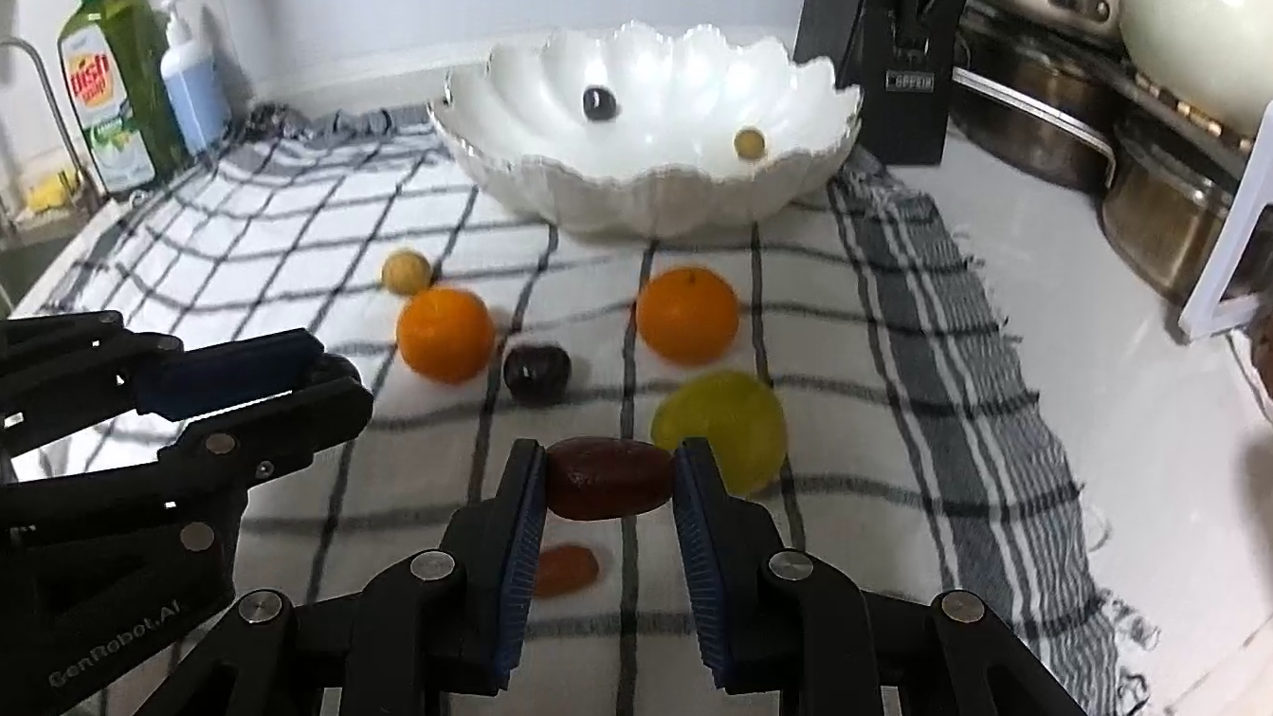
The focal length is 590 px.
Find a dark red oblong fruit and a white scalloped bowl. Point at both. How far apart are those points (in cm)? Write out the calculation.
Dark red oblong fruit: pixel (598, 476), depth ≈ 11.9 cm
White scalloped bowl: pixel (656, 173), depth ≈ 26.0 cm
Difference across the image ≈ 9.7 cm
Depth difference = 26.0 − 11.9 = 14.1 cm
Distance = √(difference across the image² + depth difference²) = √(9.7² + 14.1²) = 17.1 cm
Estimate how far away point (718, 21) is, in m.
0.520
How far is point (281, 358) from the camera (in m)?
0.148
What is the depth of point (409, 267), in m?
0.304
